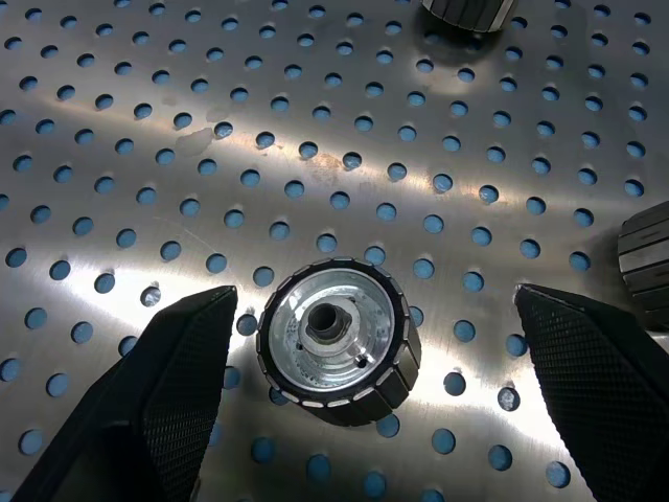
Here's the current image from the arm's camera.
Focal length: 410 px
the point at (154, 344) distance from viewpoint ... 7.1 cm.
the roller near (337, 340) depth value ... 9.5 cm.
